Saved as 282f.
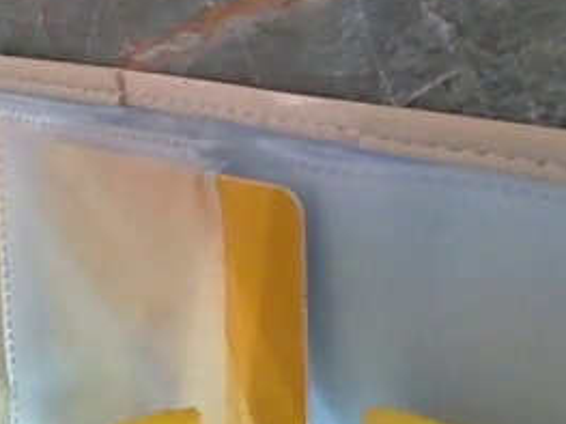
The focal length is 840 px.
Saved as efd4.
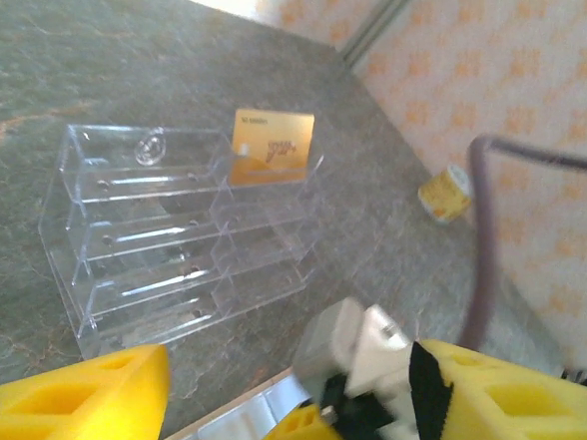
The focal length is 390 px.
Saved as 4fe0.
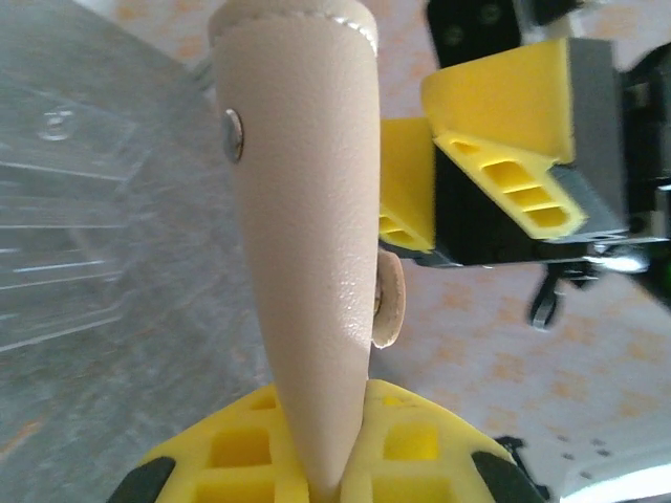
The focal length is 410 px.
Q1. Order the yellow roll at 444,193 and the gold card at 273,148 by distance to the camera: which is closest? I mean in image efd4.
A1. The gold card

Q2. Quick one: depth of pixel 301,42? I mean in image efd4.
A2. About 73.9 centimetres

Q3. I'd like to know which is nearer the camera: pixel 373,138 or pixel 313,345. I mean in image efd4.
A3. Pixel 313,345

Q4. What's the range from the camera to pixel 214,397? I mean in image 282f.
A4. About 11.9 centimetres

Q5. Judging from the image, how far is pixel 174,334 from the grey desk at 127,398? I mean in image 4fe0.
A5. About 7.5 centimetres

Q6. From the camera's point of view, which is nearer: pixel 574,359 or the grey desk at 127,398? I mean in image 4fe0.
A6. The grey desk at 127,398

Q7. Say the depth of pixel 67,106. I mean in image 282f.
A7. About 13.5 centimetres

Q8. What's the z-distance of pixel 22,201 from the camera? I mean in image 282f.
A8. About 14.7 centimetres

